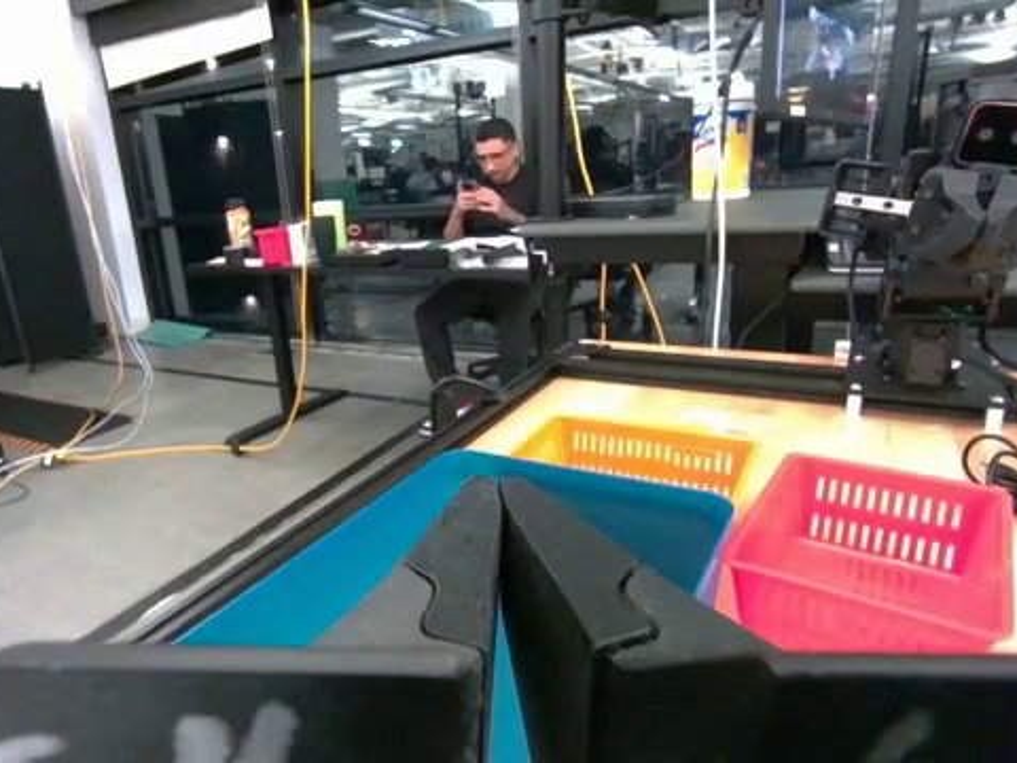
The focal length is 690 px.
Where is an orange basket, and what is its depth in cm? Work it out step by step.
Location: (691, 458)
Endpoints: (540, 428), (747, 472)
Size in the image = √((747 − 540)² + (472 − 428)²) = 212 px
Physical size ≈ 15.1 cm
Distance from the camera = focal length × physical size ÷ size in the image = 690 × 15.1 ÷ 212 = 49.1 cm
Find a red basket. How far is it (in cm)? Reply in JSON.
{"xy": [865, 554], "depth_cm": 42.5}
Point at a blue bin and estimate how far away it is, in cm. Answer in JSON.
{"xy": [664, 520], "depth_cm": 39.9}
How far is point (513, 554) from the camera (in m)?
0.085
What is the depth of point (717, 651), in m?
0.056
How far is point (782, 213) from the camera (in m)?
1.090
